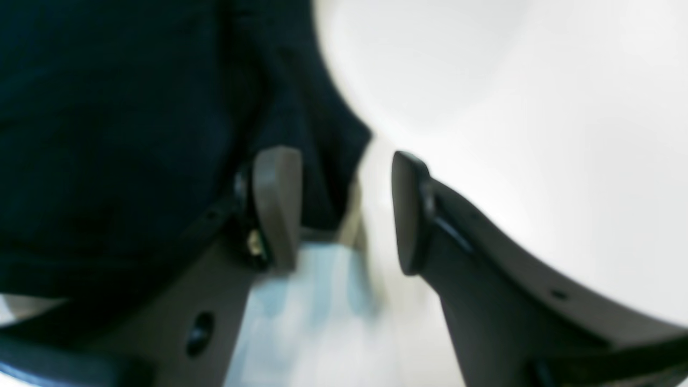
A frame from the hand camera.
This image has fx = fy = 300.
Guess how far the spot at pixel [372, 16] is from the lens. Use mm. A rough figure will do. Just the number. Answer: 154
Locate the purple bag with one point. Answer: Can't see any purple bag.
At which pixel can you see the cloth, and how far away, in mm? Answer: [107, 134], 142 mm
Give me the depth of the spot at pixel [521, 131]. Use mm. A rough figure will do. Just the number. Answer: 152
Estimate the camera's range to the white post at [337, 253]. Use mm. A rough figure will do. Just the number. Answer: White post not found.
